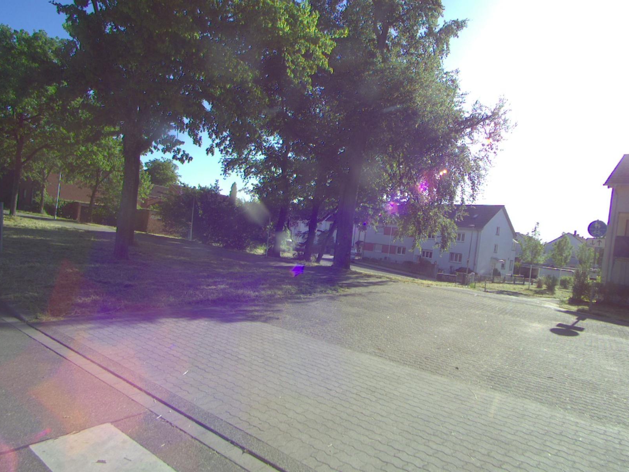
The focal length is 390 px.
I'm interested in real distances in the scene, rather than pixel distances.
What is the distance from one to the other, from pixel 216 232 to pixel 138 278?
822 inches

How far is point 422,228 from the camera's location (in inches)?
921

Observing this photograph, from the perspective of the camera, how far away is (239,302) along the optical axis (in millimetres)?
7991

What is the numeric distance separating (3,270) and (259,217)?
20.6 meters

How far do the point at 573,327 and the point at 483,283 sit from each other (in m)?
30.6

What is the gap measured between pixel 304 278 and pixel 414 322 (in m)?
5.37

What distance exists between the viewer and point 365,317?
312 inches

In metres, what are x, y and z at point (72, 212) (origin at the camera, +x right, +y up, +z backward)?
(-27.22, 2.55, -45.08)

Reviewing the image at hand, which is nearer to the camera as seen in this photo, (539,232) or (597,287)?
(597,287)

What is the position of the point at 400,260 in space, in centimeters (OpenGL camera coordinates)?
(1278, -344, -5670)

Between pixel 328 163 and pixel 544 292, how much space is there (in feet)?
94.0

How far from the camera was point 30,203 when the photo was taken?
48.2 meters

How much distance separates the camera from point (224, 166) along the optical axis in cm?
2747

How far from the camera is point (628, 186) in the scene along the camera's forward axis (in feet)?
73.2

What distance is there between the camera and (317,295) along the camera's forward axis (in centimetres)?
1011

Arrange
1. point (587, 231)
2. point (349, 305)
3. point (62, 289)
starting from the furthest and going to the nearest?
1. point (587, 231)
2. point (349, 305)
3. point (62, 289)

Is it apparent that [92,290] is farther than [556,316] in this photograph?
No

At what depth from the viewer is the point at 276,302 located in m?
8.48

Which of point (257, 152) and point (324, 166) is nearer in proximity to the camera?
point (324, 166)

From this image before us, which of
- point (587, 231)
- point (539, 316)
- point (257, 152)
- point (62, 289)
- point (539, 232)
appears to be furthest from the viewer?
point (539, 232)

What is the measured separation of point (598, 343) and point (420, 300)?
463cm

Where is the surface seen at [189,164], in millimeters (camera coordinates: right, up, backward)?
(-4042, 2231, -12874)

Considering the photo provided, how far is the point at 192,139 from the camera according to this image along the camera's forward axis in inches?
334
